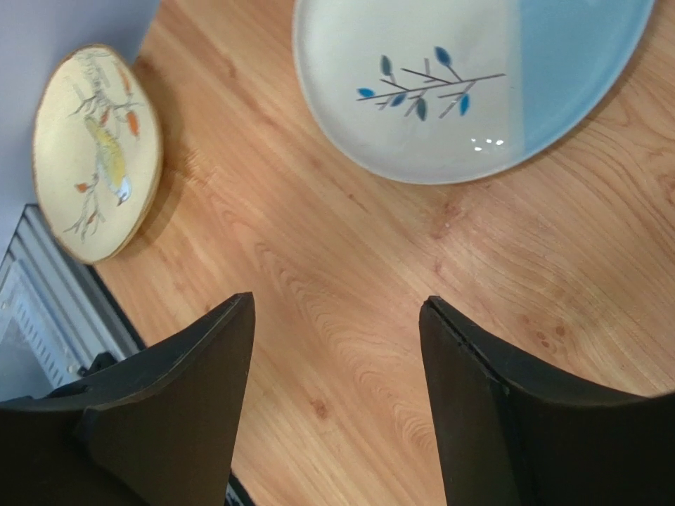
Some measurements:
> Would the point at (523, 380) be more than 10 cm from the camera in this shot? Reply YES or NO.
NO
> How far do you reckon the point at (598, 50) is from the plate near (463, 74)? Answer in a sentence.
The distance from the point at (598, 50) to the plate near (463, 74) is 6.9 cm.
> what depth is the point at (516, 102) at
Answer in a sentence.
The camera sees the point at (516, 102) at a depth of 24.9 cm.
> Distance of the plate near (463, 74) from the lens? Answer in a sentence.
The distance between the lens and the plate near (463, 74) is 26.3 cm.
